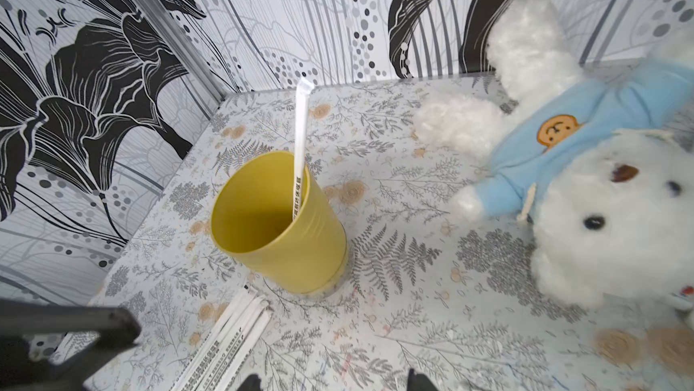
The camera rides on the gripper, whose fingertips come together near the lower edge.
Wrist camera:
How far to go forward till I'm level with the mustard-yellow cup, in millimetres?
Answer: 152 millimetres
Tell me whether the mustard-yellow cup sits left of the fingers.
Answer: yes
